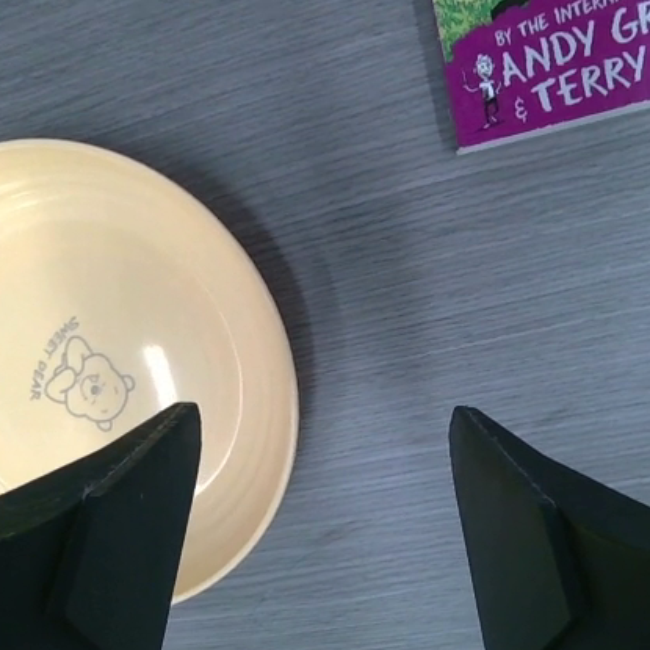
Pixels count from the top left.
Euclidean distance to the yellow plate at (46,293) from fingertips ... 15.9 cm.
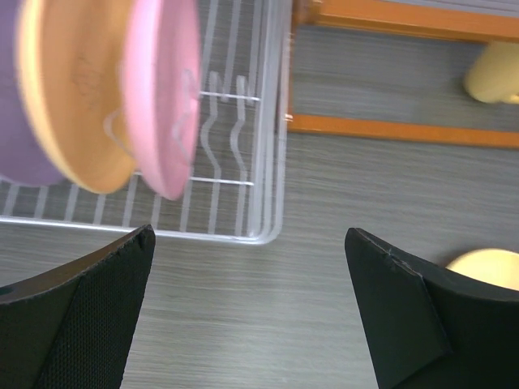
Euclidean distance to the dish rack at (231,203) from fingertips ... 22.8 cm.
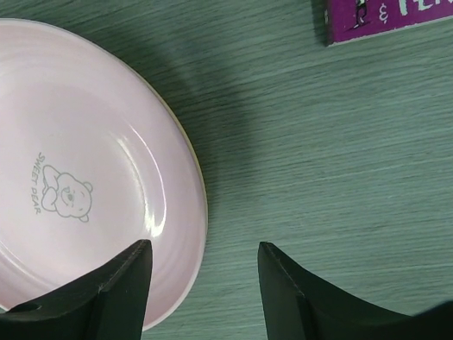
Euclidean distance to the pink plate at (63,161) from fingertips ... 11.7 cm.
